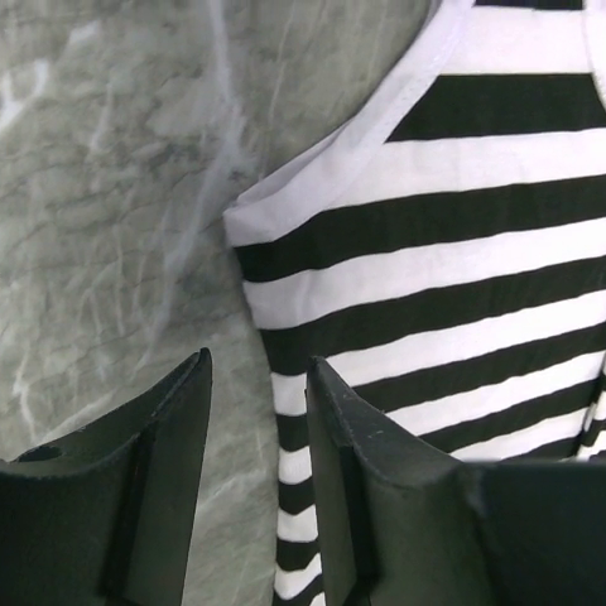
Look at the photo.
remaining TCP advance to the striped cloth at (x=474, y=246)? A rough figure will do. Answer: 6 cm
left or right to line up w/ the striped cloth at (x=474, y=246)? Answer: Right
